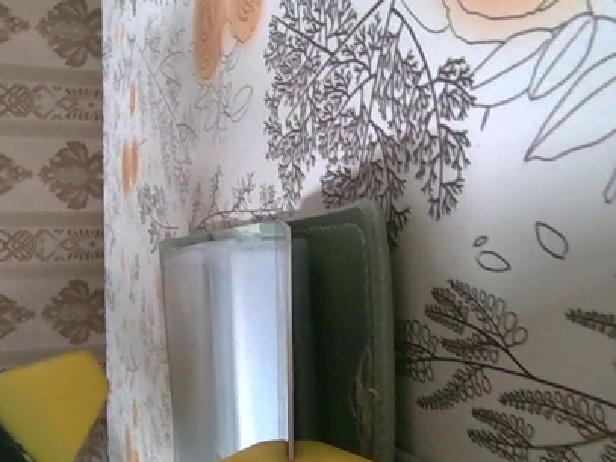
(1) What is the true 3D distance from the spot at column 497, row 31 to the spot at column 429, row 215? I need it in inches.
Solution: ~1.1 inches
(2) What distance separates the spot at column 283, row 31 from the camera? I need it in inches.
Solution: Somewhere near 5.6 inches.
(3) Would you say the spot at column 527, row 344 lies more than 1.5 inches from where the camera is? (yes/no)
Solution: Yes
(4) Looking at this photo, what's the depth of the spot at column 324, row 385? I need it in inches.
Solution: Roughly 4.5 inches from the viewpoint.
